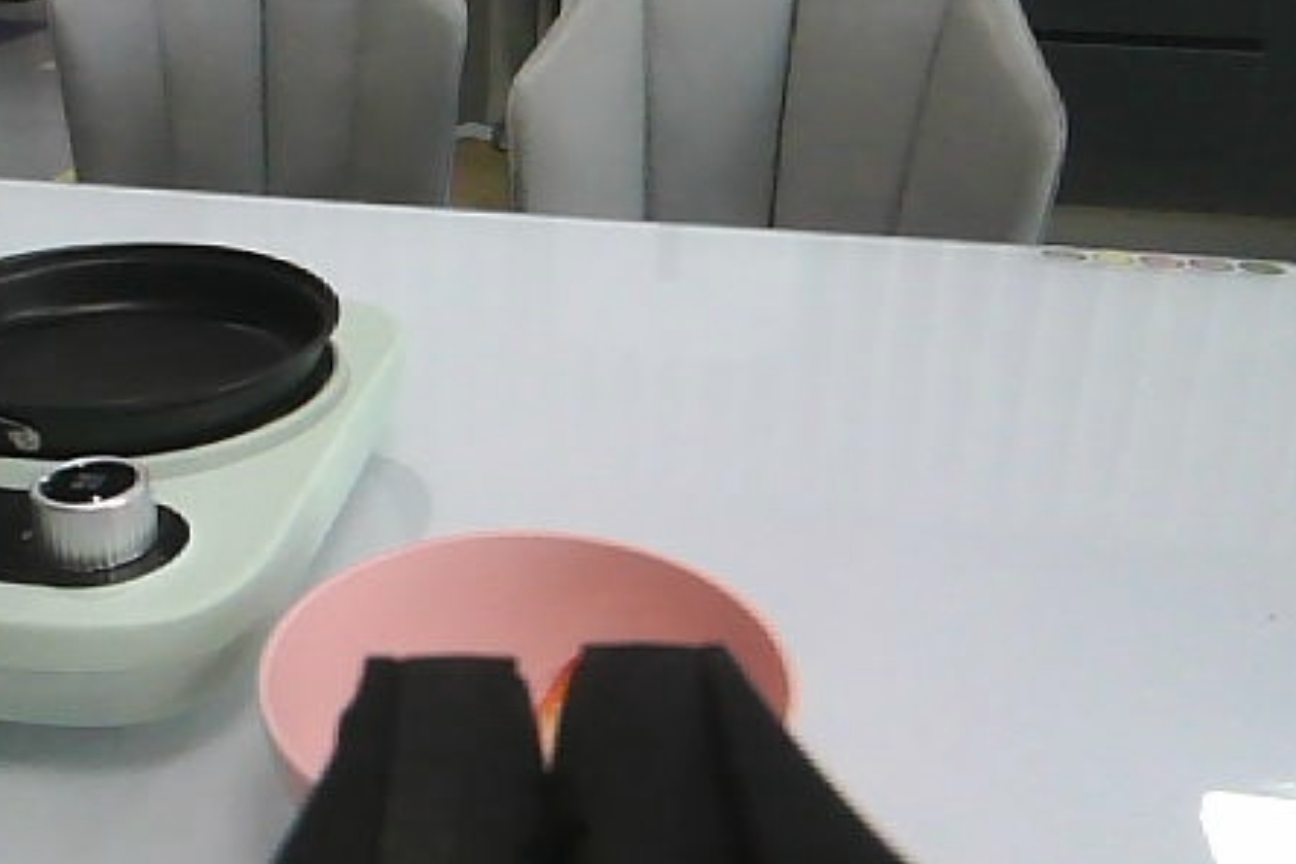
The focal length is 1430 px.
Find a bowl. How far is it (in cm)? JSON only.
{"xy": [532, 596], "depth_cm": 41.4}
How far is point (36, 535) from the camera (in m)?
0.405
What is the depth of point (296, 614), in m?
0.370
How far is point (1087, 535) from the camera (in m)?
0.551
